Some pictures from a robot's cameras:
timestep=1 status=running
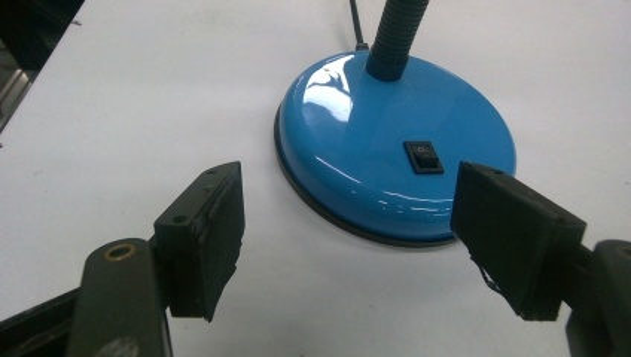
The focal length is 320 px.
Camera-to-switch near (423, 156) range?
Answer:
16 centimeters
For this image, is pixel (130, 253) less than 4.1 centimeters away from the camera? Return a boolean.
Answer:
False
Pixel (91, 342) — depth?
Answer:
5 centimeters
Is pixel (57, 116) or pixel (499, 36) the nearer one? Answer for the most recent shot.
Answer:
Pixel (57, 116)
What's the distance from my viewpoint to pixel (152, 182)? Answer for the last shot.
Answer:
17 centimeters
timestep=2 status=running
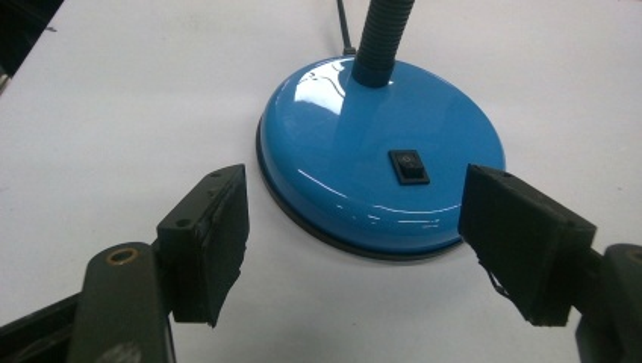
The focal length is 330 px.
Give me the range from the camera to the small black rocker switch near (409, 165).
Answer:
16 centimeters
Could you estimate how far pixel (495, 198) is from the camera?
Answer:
9 centimeters
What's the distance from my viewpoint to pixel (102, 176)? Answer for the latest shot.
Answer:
17 centimeters
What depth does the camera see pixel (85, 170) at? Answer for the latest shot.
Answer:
17 centimeters
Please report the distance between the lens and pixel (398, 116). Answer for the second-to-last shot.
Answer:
18 centimeters
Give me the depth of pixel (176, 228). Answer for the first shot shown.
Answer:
7 centimeters
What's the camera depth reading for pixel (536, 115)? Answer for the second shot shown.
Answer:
24 centimeters
